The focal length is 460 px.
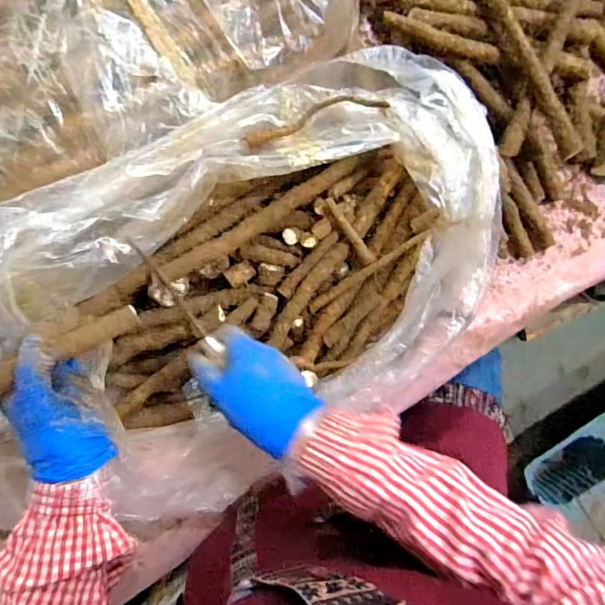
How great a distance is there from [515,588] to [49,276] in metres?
0.449

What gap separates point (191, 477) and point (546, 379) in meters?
1.227

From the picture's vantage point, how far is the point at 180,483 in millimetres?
495

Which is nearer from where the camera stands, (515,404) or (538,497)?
(538,497)

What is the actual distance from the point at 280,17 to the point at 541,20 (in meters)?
0.311

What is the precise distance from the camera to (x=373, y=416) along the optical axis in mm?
365

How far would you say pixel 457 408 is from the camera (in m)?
0.649

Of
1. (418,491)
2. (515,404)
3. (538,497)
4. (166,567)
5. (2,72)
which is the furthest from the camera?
(515,404)

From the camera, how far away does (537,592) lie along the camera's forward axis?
0.289m

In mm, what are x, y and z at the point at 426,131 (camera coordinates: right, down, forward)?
(115, -160, 446)

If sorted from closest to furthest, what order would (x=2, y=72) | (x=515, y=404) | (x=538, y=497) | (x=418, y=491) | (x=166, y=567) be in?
(x=418, y=491) → (x=2, y=72) → (x=166, y=567) → (x=538, y=497) → (x=515, y=404)

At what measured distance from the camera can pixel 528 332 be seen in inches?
54.46

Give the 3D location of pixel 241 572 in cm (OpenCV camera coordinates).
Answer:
(-5.5, 24.3, 39.6)

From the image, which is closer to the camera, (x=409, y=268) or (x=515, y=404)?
(x=409, y=268)

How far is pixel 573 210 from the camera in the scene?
59.1 centimetres

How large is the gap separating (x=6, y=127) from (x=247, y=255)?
26.5cm

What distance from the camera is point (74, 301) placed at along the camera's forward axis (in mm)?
459

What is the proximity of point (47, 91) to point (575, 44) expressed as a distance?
1.901ft

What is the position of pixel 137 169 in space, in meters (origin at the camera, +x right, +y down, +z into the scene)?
(-0.150, -0.120, 0.411)

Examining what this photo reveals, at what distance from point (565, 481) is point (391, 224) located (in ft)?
3.489

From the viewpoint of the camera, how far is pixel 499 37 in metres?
0.551

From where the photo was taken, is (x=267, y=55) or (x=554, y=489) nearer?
(x=267, y=55)

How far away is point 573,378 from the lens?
1.386 meters
